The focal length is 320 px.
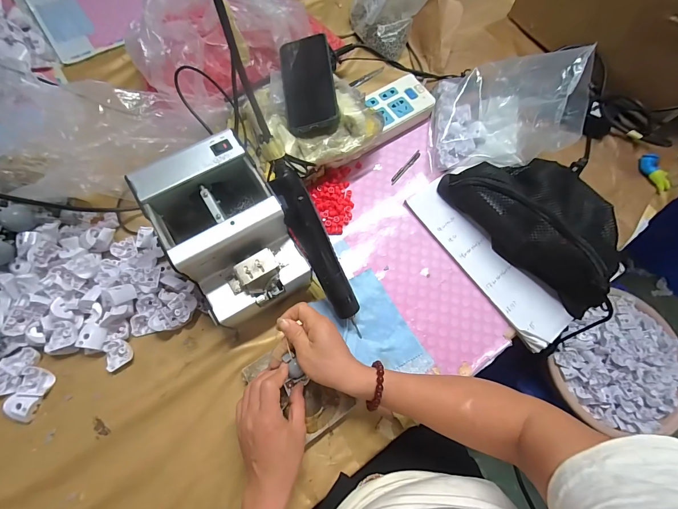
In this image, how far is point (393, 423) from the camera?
0.420 metres

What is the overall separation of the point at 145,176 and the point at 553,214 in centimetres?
52.0

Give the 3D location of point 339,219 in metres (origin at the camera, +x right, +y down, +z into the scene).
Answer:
(0.001, -0.054, 0.503)

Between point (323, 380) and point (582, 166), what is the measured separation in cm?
60.6

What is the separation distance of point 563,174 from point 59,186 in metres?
0.744

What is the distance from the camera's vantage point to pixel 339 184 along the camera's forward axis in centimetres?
52.6

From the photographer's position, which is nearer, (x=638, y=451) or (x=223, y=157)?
(x=638, y=451)

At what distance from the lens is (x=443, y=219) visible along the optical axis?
524 millimetres

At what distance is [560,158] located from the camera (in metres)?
0.591

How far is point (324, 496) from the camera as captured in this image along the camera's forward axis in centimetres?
39.1

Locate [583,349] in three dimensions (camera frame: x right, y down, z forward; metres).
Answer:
(0.572, 0.222, 0.754)

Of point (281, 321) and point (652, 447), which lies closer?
point (652, 447)

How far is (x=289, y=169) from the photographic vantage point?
1.206 feet

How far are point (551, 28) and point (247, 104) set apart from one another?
0.665m

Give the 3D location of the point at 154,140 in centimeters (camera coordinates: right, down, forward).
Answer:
(-26.2, -16.2, 45.8)

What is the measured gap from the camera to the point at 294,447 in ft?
1.097

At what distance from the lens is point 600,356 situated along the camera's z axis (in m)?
0.748

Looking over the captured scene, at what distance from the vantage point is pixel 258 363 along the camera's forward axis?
409mm

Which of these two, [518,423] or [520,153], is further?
[520,153]

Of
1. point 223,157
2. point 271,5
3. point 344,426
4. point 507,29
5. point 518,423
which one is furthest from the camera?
point 507,29

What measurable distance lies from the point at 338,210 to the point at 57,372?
43.2 cm

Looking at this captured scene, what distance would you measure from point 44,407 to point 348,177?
51.8 centimetres

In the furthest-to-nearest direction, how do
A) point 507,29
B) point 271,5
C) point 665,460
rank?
point 507,29
point 271,5
point 665,460
